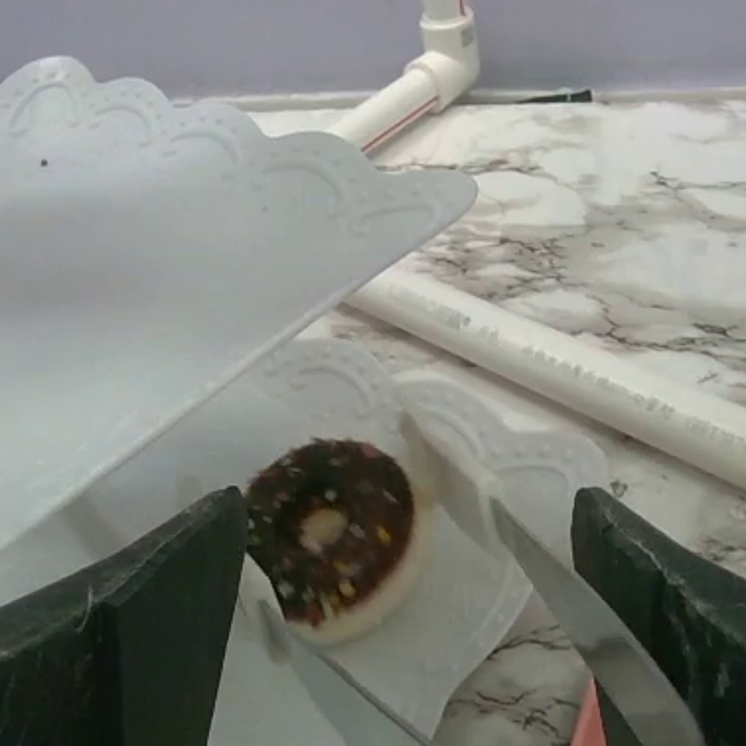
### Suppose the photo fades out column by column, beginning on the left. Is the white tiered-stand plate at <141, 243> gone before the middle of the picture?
yes

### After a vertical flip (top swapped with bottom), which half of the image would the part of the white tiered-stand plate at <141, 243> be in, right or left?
left

